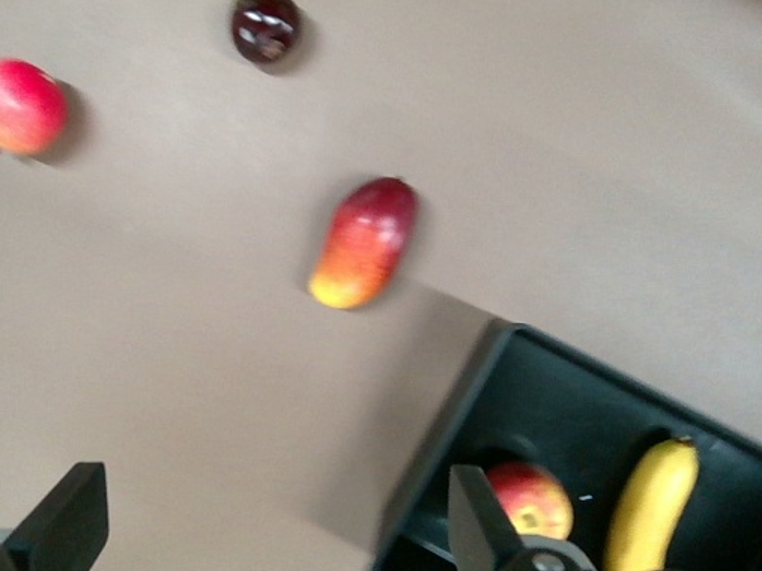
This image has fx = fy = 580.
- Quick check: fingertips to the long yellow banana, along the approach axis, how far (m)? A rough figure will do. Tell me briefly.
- Estimated 0.30 m.
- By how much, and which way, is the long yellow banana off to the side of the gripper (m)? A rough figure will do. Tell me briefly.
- Best guess: 0.29 m right.
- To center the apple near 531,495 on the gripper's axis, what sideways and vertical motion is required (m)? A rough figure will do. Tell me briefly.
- Move 0.18 m right and 0.14 m down.
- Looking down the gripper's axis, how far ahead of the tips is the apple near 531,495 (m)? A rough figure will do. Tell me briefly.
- Around 0.28 m forward.
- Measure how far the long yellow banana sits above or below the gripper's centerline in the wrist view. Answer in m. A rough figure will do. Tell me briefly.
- A correction of 0.15 m down.
